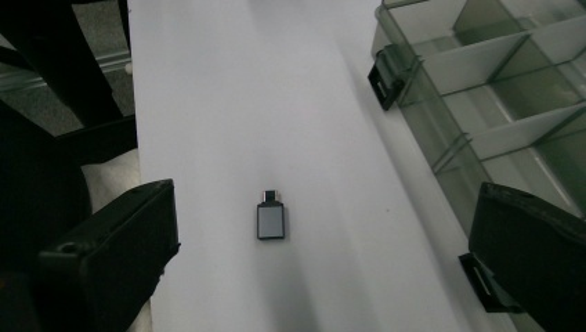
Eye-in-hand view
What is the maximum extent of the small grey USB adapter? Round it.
Approx. 3 cm.
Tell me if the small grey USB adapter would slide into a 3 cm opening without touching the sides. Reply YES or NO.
YES.
